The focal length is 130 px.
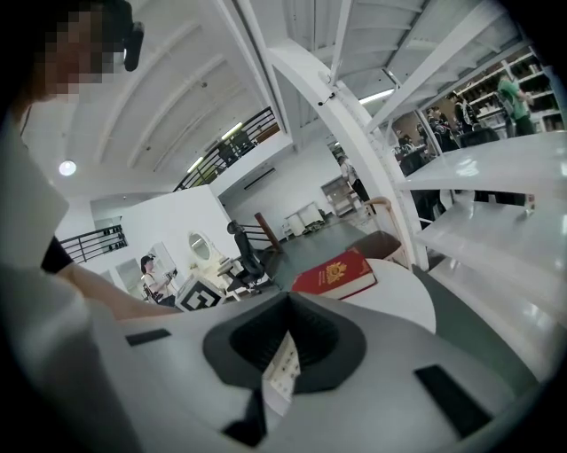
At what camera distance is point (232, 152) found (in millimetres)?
3657

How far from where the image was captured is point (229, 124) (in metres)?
5.249

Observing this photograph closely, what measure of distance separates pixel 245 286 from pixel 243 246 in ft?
1.957

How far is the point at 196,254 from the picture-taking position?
235.3 cm

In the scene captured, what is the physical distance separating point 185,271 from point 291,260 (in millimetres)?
2378

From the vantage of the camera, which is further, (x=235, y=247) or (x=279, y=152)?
(x=279, y=152)

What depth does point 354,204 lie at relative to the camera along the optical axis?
4180 millimetres

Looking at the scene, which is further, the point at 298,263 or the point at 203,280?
the point at 298,263

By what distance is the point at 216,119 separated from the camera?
4.573m

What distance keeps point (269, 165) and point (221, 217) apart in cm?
295.0

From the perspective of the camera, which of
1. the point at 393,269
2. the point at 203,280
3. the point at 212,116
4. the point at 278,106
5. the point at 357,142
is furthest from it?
the point at 212,116

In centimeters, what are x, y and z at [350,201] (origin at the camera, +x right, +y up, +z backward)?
(233.3, 87.3, -433.5)

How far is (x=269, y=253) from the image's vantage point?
12.568ft

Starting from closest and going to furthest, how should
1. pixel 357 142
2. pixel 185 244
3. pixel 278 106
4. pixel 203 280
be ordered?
pixel 203 280, pixel 357 142, pixel 278 106, pixel 185 244

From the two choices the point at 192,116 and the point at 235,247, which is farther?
the point at 192,116

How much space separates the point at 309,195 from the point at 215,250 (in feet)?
11.159

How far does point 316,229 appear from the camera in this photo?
13.518 feet

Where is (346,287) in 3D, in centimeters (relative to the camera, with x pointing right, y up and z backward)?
(17.0, -16.6, -32.2)

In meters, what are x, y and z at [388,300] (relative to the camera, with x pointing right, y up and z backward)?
(0.240, -0.173, -0.235)

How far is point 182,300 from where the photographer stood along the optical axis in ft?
0.557

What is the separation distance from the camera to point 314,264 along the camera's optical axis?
221.1cm

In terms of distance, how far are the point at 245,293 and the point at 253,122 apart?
187.04 inches

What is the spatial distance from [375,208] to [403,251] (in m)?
0.415
